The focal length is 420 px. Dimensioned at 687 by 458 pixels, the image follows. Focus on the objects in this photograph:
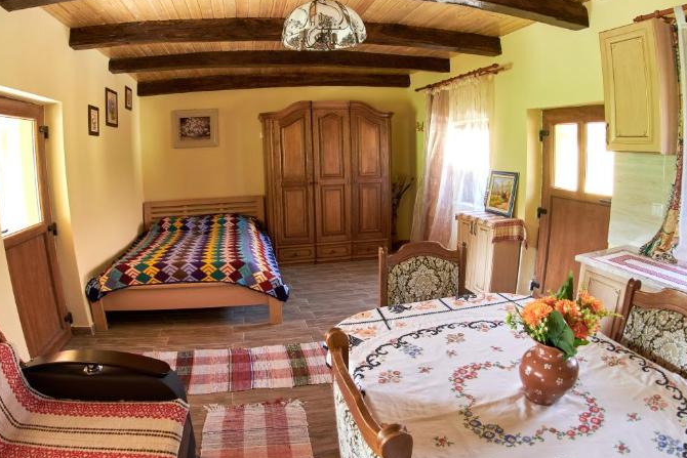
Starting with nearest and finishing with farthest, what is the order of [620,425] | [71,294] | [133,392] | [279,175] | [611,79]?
[620,425]
[133,392]
[611,79]
[71,294]
[279,175]

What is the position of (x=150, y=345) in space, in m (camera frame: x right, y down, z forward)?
(-1.43, 0.85, 2.98)

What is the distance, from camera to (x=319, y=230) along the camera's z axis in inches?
202

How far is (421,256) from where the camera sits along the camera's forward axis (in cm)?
216

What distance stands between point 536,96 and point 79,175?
3.68m

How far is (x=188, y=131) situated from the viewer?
5043mm

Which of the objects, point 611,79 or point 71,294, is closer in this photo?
point 611,79

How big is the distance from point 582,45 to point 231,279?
3033 millimetres

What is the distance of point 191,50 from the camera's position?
12.0ft

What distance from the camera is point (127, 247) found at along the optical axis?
4.19 meters

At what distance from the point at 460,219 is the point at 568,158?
1.04 meters

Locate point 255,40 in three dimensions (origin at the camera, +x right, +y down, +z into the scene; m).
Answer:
(-0.65, -1.39, 2.93)

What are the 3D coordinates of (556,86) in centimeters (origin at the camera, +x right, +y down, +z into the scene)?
(157, -108, 325)

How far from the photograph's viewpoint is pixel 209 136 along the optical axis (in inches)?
200

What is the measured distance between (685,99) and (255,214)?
4.20 metres

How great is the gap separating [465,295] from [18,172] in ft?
9.45

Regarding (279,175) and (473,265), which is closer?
(473,265)

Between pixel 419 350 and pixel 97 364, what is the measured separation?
1.25 metres

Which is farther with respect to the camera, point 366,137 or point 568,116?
point 366,137

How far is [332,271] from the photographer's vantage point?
4828mm

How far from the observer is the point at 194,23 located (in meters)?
2.86

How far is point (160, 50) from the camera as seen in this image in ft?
11.9

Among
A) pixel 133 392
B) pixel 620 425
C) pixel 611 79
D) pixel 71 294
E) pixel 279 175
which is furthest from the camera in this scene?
pixel 279 175
